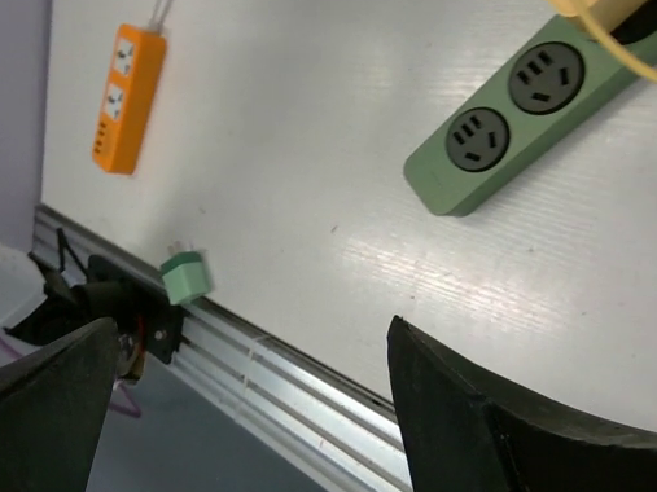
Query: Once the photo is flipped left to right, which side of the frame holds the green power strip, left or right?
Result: left
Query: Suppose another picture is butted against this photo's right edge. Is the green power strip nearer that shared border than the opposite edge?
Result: yes
